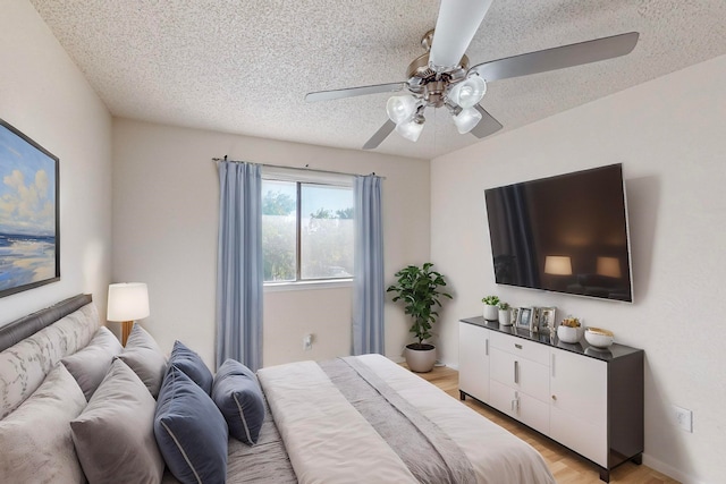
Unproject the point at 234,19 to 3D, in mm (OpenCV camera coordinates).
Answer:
(-668, -1153, 1783)

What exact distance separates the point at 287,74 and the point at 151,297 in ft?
7.91

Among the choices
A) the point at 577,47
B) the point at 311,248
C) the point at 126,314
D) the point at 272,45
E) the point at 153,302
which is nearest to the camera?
the point at 577,47

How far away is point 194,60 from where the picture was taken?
7.11ft

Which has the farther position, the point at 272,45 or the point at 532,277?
the point at 532,277

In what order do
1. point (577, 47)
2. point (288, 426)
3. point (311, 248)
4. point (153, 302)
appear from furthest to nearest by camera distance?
1. point (311, 248)
2. point (153, 302)
3. point (288, 426)
4. point (577, 47)

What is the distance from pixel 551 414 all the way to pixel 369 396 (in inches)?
60.9

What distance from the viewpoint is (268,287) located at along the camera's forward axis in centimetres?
374

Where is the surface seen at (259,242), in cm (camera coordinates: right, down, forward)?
(-109, 0, 363)

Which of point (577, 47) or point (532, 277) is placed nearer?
point (577, 47)

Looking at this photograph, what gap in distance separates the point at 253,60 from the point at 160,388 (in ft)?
6.39

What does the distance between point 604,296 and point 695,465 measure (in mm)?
1130

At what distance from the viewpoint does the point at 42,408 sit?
3.64 ft

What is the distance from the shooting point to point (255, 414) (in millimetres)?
1683

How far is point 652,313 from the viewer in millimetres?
2420

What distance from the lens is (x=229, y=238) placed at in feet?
11.4

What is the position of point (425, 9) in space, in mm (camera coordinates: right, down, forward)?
(312, -1151, 1702)

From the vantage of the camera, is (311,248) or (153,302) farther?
(311,248)

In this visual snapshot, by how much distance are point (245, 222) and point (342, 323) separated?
1614mm

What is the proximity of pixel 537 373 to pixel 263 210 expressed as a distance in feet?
10.00

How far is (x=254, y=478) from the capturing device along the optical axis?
1.37 metres

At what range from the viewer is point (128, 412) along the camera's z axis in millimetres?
1253

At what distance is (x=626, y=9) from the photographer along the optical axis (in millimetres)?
1699
